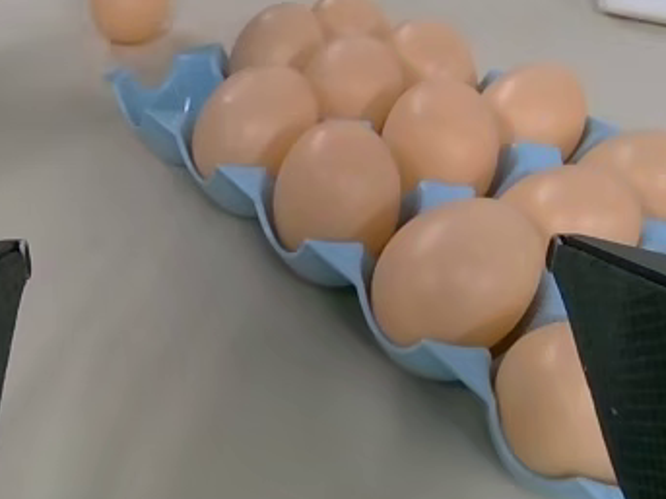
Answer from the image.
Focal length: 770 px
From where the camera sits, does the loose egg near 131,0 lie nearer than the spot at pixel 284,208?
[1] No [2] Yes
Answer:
1
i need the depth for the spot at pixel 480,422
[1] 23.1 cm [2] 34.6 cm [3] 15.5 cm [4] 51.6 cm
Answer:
1
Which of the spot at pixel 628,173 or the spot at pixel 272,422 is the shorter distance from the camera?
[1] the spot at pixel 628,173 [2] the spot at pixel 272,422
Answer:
2
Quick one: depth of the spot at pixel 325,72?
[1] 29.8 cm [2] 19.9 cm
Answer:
1
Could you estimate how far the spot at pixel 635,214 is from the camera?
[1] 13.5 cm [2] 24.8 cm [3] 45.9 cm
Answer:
2
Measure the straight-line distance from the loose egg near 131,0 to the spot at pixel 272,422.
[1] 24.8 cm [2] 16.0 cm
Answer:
1
